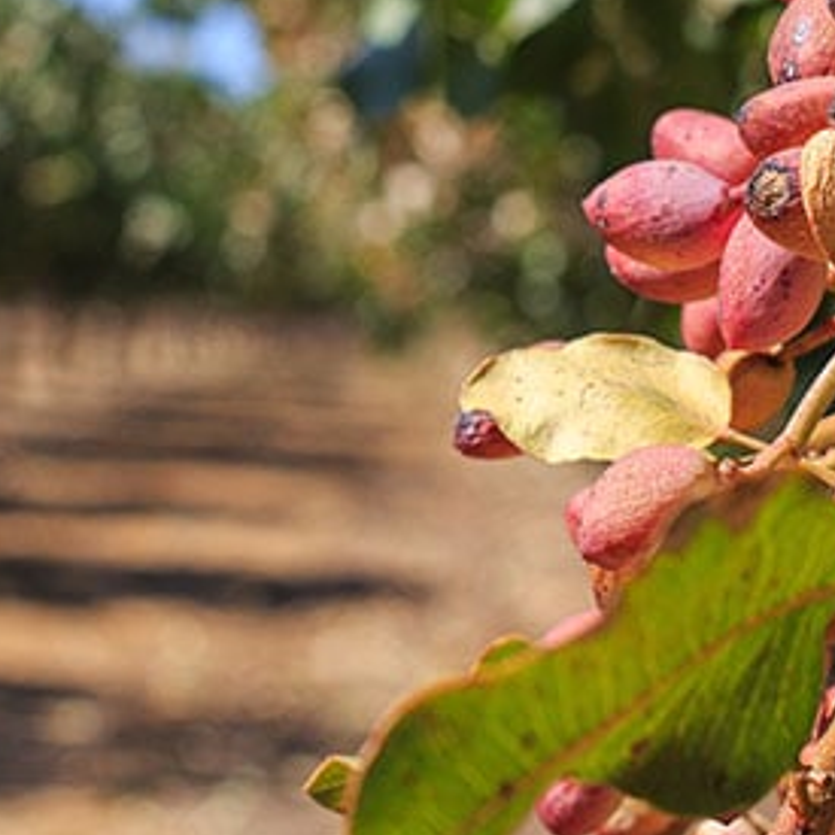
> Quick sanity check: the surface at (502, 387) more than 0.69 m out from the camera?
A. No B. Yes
A. No
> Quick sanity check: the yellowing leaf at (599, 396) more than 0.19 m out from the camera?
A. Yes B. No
A. Yes
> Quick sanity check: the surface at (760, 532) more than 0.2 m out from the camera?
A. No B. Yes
B. Yes
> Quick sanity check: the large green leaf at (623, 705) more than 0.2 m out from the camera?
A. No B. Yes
B. Yes
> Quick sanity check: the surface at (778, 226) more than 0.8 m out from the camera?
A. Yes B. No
B. No
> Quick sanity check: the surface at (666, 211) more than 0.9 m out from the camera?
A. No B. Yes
A. No
